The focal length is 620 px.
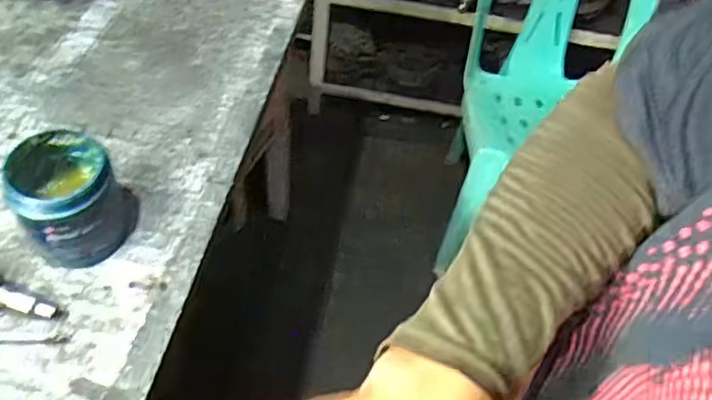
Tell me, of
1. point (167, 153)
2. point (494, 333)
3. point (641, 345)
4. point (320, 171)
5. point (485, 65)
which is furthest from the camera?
point (320, 171)

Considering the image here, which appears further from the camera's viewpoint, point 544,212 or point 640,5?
point 640,5

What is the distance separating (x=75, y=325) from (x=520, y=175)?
416 millimetres

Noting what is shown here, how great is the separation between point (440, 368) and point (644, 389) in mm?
94

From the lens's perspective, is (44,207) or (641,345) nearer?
(641,345)

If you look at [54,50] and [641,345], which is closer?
[641,345]

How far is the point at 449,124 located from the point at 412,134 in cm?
12.5

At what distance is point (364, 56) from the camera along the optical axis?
1914 mm

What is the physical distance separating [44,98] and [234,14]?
0.277 meters

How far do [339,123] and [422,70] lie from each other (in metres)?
0.319

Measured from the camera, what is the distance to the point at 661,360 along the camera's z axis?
0.286 metres

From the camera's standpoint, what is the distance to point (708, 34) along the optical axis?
0.945 feet

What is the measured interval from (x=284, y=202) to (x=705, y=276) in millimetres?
1330

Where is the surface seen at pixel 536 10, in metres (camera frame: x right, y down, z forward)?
(0.436, -0.466, 1.508)

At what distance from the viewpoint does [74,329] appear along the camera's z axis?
0.539 m

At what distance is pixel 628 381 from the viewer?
30.2 centimetres

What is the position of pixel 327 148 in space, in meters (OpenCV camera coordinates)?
(-0.103, -0.177, 2.061)

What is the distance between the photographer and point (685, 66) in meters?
0.295

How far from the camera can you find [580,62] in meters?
1.711

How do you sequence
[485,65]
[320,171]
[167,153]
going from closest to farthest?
[167,153]
[485,65]
[320,171]

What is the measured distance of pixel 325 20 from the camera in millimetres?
1771

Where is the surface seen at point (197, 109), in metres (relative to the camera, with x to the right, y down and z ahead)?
(-0.188, -0.108, 0.706)

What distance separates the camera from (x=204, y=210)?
0.625 meters
